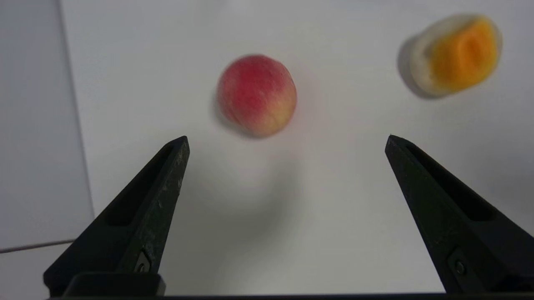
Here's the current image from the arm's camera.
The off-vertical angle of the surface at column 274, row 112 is 24°.
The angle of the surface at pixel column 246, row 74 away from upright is 78°.
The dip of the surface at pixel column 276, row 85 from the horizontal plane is 50°.
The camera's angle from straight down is 20°.
